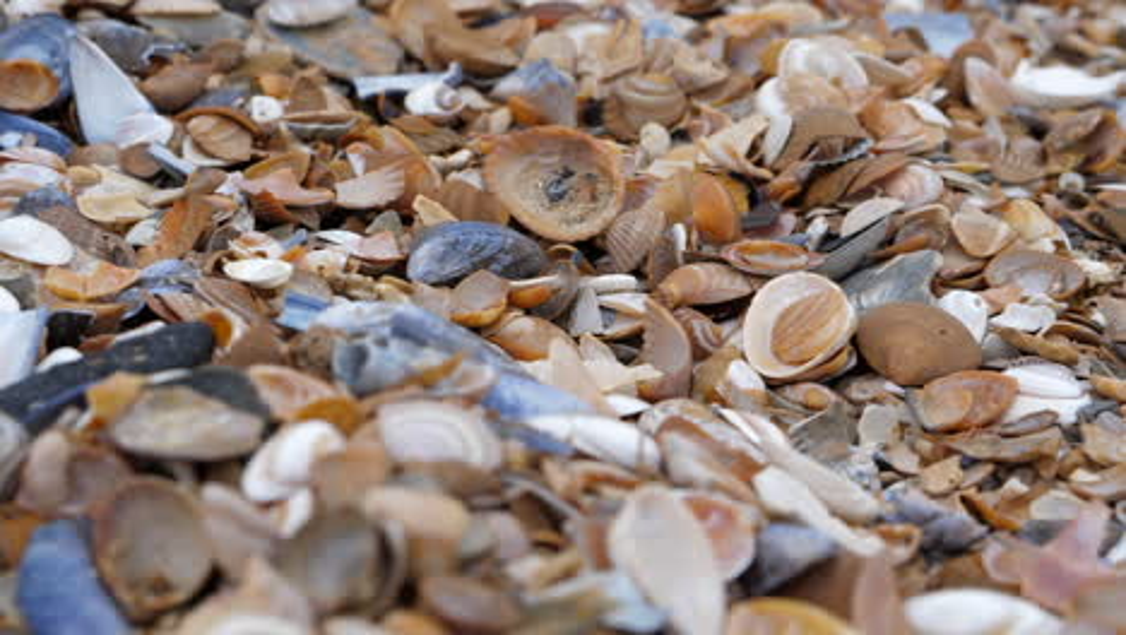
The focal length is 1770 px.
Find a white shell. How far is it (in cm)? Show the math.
Position in the image: (602, 438)
Endpoints: (525, 422), (660, 458)
Size in the image = √((660 − 525)² + (458 − 422)²) = 140 px
Physical size ≈ 2.5 cm
Distance from the camera = focal length × physical size / size in the image = 1770 × 2.5 / 140 = 31.6 cm
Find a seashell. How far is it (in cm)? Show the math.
Position in the image: (186, 426)
Endpoints: (111, 424), (261, 431)
Size in the image = √((261 − 111)² + (431 − 424)²) = 150 px
Physical size ≈ 2.5 cm
Distance from the camera = focal length × physical size / size in the image = 1770 × 2.5 / 150 = 29.5 cm
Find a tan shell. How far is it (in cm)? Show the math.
Position in the image: (556, 181)
Endpoints: (487, 157), (619, 205)
Size in the image = √((619 − 487)² + (205 − 157)²) = 140 px
Physical size ≈ 3.4 cm
Distance from the camera = focal length × physical size / size in the image = 1770 × 3.4 / 140 = 43.0 cm
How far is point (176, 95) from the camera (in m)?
0.458
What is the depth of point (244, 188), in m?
0.414
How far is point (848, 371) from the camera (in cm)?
39.0
